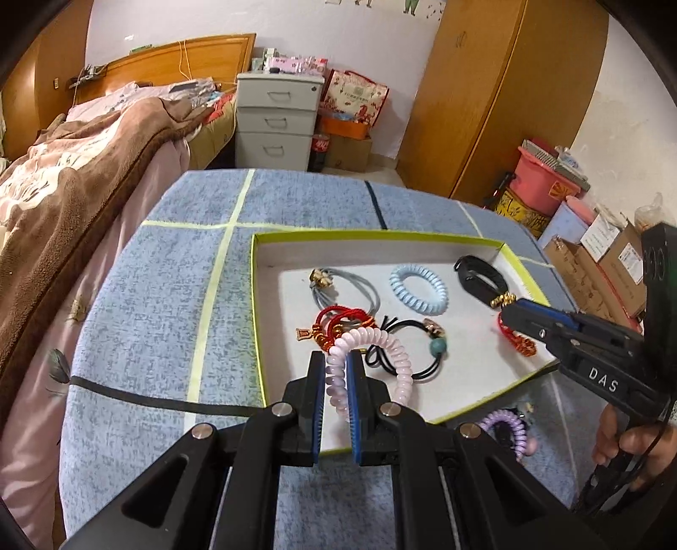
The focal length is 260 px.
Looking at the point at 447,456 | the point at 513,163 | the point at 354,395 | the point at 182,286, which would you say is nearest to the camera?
the point at 447,456

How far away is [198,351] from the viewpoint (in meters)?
0.148

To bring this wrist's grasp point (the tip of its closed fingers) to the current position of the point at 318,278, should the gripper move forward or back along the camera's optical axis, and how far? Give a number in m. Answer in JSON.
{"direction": "forward", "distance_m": 0.057}

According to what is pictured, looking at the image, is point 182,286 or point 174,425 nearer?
point 174,425

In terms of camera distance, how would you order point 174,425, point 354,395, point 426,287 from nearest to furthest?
point 354,395, point 174,425, point 426,287

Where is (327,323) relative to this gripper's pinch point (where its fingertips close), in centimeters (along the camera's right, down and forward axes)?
(-0.5, -1.3, 4.9)

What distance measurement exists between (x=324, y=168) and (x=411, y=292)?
1.458 meters

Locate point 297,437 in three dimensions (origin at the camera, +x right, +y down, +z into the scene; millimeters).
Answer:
(-11, 43, 68)

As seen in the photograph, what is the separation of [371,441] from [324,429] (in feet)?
0.260

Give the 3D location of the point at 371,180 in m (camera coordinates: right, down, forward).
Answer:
(0.228, -0.681, 1.486)

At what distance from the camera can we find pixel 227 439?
6.5cm

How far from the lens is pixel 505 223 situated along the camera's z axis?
37.2cm

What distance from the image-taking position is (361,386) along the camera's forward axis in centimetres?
9.1

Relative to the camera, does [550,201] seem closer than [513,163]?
Yes

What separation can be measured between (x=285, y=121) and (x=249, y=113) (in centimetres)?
17.7

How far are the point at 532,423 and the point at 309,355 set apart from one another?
0.194 m

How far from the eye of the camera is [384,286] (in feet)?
0.708

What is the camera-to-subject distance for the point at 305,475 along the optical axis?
0.116m

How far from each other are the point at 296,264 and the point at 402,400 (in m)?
0.133

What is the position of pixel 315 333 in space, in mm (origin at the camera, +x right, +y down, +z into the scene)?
(-13, 28, 172)

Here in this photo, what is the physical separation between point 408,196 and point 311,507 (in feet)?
1.172

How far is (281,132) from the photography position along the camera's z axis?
1068mm

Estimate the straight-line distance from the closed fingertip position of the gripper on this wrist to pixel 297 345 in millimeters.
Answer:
44

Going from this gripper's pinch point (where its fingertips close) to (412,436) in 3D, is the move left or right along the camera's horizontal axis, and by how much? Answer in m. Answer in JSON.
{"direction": "right", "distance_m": 0.022}

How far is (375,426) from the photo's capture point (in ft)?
0.237

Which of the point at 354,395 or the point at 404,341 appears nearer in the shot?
the point at 354,395

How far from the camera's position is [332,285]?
0.677 feet
